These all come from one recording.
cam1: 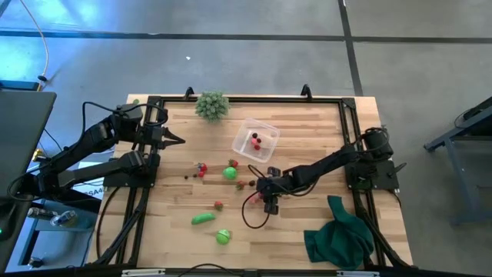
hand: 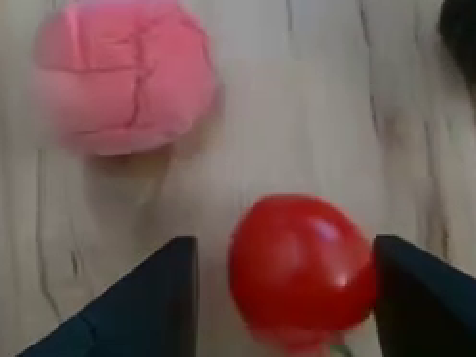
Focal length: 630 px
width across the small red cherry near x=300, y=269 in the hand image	2.4 cm.
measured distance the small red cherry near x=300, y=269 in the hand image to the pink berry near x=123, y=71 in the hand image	4.2 cm.
